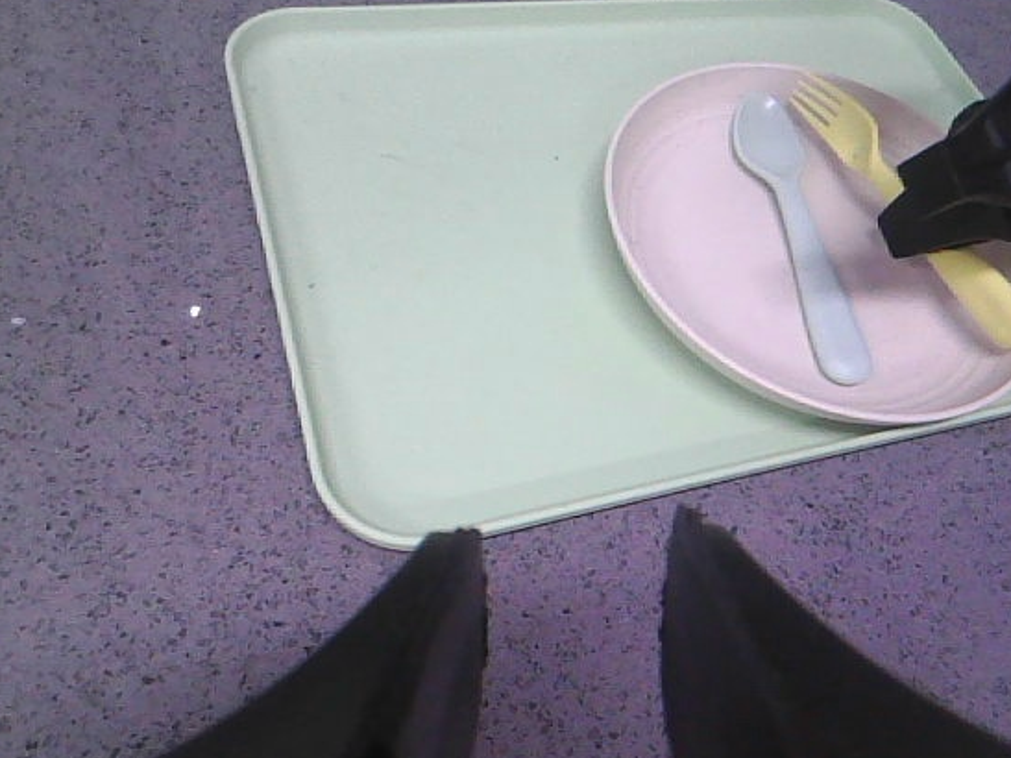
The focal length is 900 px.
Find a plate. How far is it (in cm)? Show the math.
Pixel: (694, 220)
Edge pixels: (625, 117), (997, 397)
Size in pixels = √((997 - 625)² + (397 - 117)²) = 466 px
Real size ≈ 19.4 cm
Distance = focal length · real size / size in pixels = 900 · 19.4 / 466 = 37.5 cm
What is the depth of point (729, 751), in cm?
8.8
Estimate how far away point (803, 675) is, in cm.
7.9
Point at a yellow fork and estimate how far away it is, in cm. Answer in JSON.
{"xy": [841, 121], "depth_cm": 43.2}
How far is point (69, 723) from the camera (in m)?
0.255
